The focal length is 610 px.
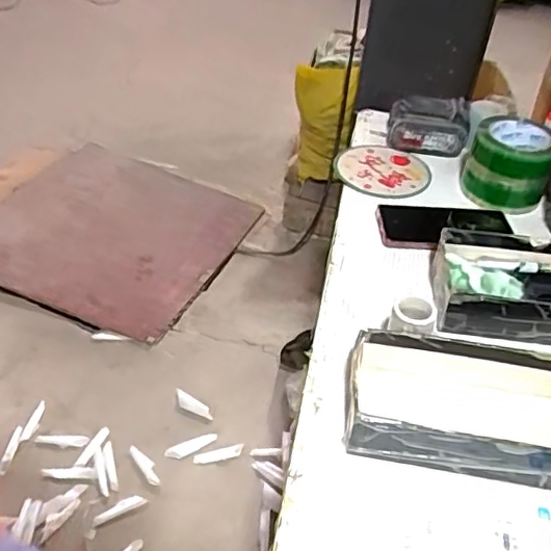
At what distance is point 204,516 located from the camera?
4.356ft

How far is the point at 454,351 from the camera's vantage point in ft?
1.832

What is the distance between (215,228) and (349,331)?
1.461 m

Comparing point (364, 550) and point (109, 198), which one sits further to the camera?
point (109, 198)

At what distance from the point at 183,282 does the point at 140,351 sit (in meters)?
0.288

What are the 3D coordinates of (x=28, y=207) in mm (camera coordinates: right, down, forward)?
(-761, -210, 1884)

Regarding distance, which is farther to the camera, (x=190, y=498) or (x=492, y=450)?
(x=190, y=498)

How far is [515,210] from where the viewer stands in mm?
800

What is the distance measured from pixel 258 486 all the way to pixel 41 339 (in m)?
0.732

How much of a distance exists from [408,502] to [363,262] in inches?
12.22

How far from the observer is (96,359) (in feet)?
5.331

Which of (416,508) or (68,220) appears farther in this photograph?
(68,220)

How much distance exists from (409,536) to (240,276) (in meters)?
1.483

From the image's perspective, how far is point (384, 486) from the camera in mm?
494

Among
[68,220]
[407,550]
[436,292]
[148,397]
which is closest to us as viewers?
[407,550]

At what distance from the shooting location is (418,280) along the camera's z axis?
721mm

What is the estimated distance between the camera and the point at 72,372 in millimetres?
1591

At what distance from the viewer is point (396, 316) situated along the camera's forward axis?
56.3 centimetres

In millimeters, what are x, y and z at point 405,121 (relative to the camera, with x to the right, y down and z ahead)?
(191, -226, 893)

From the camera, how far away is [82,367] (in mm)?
1602

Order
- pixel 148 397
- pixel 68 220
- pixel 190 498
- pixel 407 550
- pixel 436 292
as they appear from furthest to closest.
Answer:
pixel 68 220
pixel 148 397
pixel 190 498
pixel 436 292
pixel 407 550

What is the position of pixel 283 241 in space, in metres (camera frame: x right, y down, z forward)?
(0.026, -0.113, 2.041)

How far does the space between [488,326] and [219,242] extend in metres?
1.455
